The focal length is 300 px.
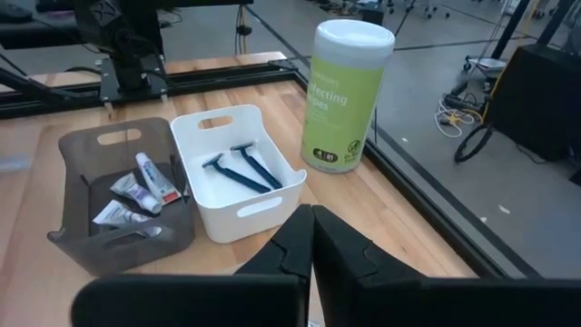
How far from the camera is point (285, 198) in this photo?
361 millimetres

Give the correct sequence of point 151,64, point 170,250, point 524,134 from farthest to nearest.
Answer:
point 524,134
point 151,64
point 170,250

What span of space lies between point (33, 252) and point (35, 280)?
0.04 metres

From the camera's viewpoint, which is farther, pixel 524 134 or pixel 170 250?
pixel 524 134

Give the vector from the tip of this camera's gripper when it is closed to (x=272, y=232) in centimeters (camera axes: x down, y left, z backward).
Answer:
(7.2, 3.1, -28.5)

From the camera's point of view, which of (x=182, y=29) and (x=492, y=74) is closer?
(x=492, y=74)

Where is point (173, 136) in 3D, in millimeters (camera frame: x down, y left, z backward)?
(-39, 157, -404)

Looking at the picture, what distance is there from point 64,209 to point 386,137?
1989mm

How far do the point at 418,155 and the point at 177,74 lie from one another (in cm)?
170.5

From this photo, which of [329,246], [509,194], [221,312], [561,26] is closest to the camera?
[221,312]

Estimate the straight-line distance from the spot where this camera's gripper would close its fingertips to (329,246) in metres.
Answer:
0.03

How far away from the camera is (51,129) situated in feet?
1.71

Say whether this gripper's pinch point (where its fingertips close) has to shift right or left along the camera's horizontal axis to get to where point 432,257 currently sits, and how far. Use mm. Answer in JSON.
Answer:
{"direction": "right", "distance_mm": 180}

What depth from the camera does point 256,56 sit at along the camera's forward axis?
32.17 inches

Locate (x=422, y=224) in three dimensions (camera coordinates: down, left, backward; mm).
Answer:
(86, -195, -424)

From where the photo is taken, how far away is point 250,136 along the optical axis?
0.50m

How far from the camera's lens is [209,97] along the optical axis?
2.111 feet

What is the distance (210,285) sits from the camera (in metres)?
0.03

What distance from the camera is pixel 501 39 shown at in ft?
9.18

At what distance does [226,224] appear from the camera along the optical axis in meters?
0.34

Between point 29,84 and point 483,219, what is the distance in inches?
74.80

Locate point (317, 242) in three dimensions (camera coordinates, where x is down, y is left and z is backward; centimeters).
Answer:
(2.3, -0.9, -8.7)

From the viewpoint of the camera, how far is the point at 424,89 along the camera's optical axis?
104.27 inches

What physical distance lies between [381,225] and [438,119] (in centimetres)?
217.5

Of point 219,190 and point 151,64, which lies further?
point 151,64

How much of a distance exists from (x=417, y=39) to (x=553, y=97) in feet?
6.91

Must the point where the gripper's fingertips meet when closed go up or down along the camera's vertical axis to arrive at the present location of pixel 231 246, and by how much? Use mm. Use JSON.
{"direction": "down", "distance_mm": 85}
